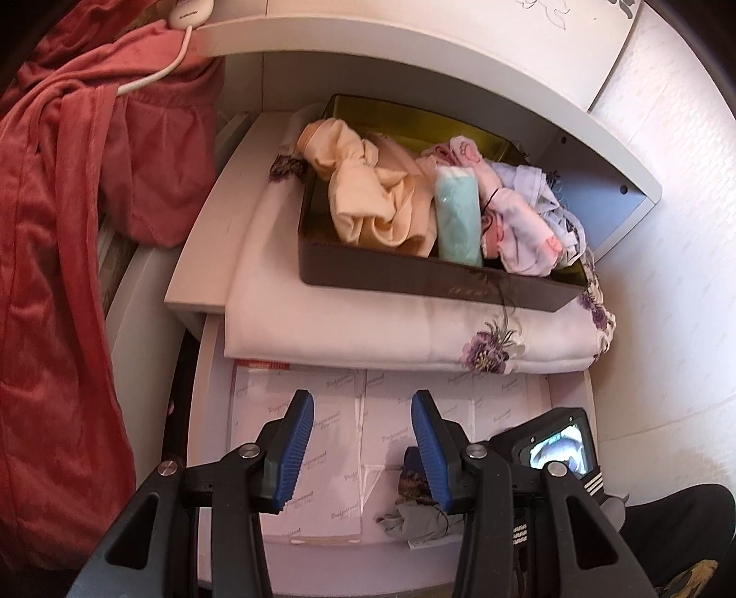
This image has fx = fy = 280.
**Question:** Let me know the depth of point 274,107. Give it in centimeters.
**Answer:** 35.2

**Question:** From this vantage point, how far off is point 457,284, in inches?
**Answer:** 8.3

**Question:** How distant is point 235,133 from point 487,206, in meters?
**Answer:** 0.363

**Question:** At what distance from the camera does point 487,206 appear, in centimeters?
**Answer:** 21.7

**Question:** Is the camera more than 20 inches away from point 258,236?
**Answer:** No.

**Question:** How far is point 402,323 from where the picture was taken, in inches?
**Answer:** 8.7

